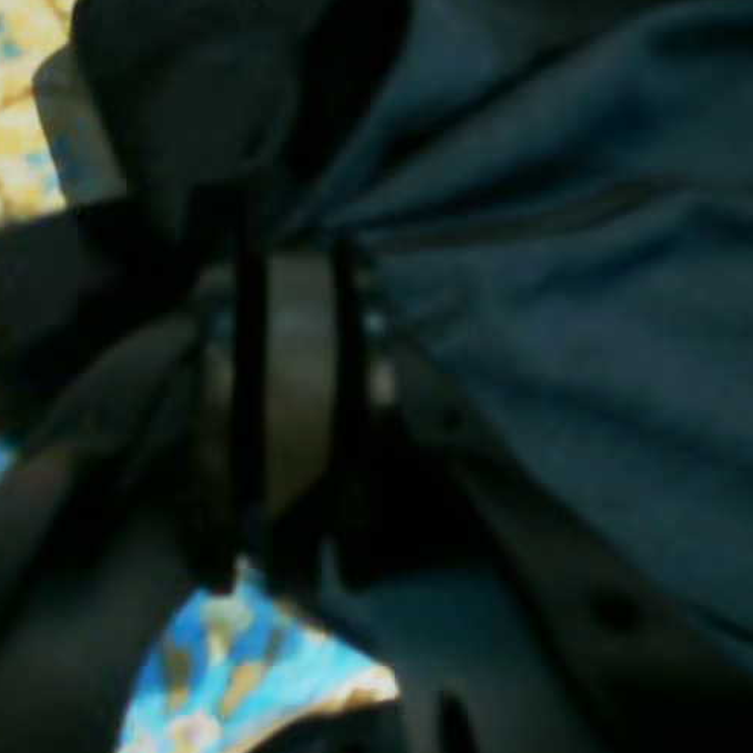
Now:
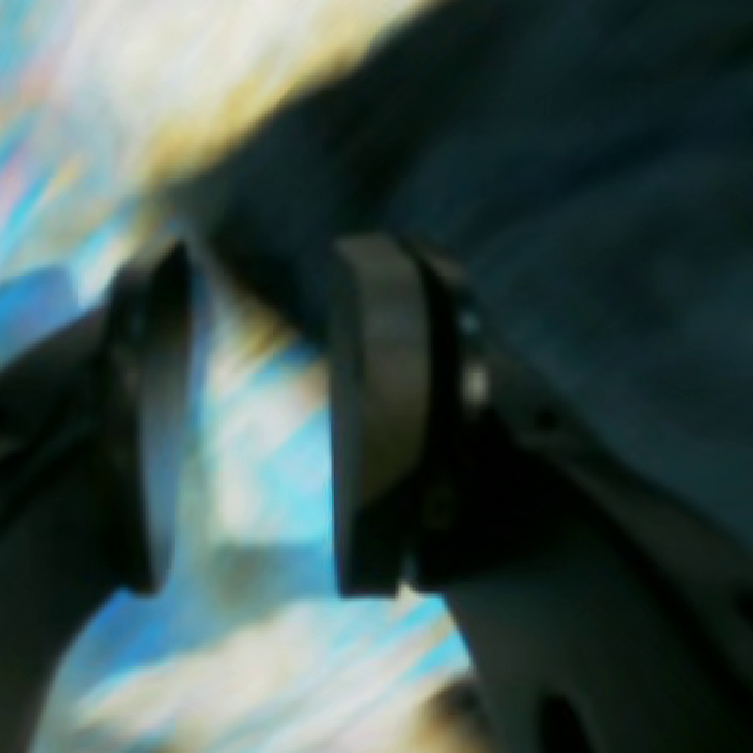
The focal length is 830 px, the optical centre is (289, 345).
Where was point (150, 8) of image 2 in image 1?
out of view
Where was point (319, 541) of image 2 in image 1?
hidden
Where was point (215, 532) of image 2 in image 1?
out of view
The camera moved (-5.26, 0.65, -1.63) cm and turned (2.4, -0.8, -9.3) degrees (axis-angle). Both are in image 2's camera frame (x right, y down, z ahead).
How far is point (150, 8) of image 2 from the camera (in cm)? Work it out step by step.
Same point in image 1: out of view, so can't triangulate
Estimated depth ~ 19.2 cm
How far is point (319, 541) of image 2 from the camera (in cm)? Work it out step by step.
Same point in image 1: hidden, so can't triangulate
Estimated depth ~ 19.9 cm
